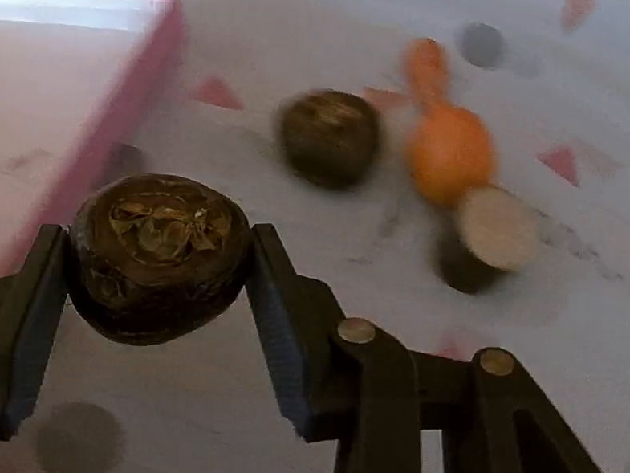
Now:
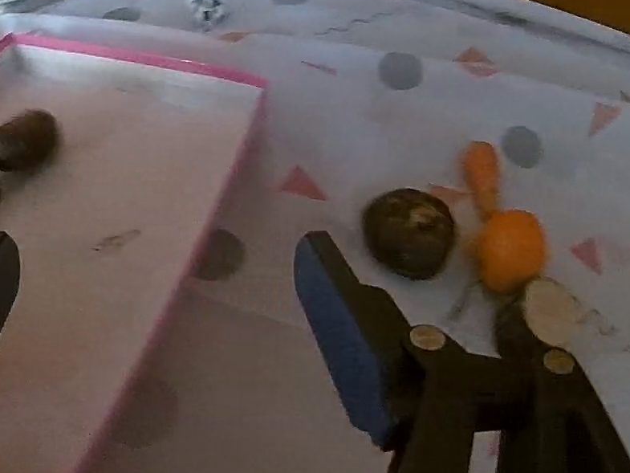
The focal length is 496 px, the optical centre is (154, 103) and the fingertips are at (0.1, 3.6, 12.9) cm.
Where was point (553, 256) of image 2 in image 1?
[504, 161]
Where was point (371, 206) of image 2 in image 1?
[289, 112]
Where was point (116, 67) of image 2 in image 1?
out of view
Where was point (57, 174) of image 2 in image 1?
out of view
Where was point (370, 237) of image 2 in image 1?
[285, 146]
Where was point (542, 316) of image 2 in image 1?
[485, 231]
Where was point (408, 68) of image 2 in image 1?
out of view
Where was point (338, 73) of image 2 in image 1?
out of view
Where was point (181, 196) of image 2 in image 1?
[88, 114]
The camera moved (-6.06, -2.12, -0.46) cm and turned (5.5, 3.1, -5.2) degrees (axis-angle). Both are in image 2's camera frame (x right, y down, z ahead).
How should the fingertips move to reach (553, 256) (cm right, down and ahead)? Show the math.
Same point in image 1: (504, 161)
Lens distortion: too large to triangulate
Depth ≈ 19.3 cm
Right of the camera ≈ 21.6 cm
Down from the camera ≈ 8.3 cm
From the fingertips = (right, down, depth) − fingertips = (21.6, 8.3, 19.3) − (0.1, 3.6, 12.9) = (21.5, 4.7, 6.4) cm
Between the fingers? no
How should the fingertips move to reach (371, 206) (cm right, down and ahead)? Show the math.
Same point in image 1: (289, 112)
Lens distortion: too large to triangulate
Depth ≈ 21.8 cm
Right of the camera ≈ 10.5 cm
Down from the camera ≈ 5.0 cm
From the fingertips = (right, down, depth) − fingertips = (10.5, 5.0, 21.8) − (0.1, 3.6, 12.9) = (10.4, 1.4, 8.9) cm
Between the fingers? no
